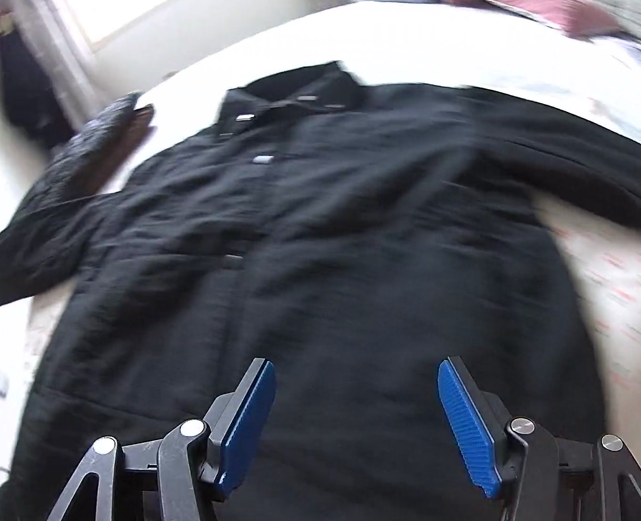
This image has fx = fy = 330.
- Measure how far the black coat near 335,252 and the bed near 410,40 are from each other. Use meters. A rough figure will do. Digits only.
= 0.81
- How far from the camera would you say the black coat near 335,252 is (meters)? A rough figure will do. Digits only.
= 0.27
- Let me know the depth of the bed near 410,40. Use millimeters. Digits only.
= 743
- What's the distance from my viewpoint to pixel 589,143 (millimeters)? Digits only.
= 282
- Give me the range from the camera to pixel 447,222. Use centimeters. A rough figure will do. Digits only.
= 26
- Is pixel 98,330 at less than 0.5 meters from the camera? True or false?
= true
